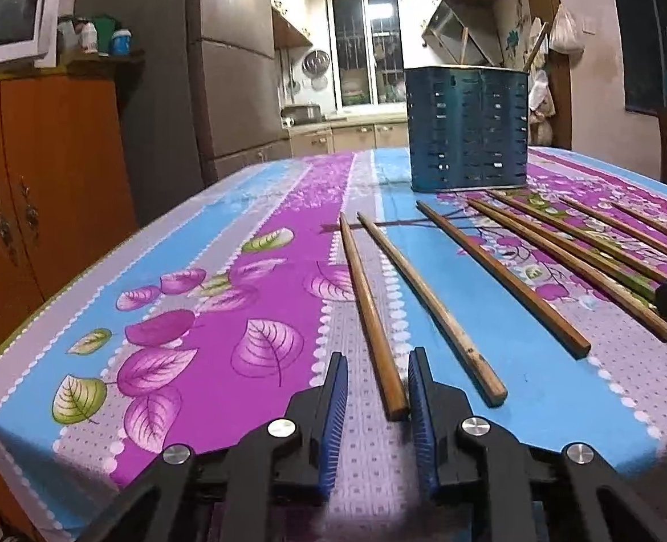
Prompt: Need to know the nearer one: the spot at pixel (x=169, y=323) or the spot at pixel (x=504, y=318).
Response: Closer: the spot at pixel (x=504, y=318)

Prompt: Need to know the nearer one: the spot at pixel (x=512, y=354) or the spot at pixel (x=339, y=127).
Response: Closer: the spot at pixel (x=512, y=354)

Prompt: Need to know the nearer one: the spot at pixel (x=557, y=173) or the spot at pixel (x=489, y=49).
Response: Closer: the spot at pixel (x=557, y=173)

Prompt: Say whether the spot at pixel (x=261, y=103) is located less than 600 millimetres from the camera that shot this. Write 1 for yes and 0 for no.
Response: 0

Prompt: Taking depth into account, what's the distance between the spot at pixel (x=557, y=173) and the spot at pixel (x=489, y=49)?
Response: Approximately 2102 millimetres.

